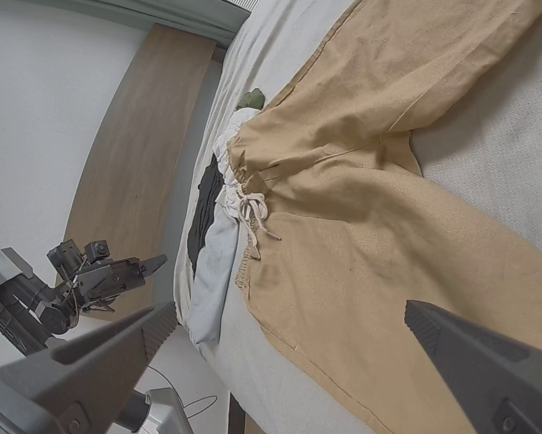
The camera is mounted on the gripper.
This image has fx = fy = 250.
more distant: point (323, 150) or point (199, 92) ... Point (199, 92).
more distant: point (240, 361) or point (100, 157) ... Point (100, 157).
more distant: point (495, 259) or point (217, 325) ... Point (217, 325).
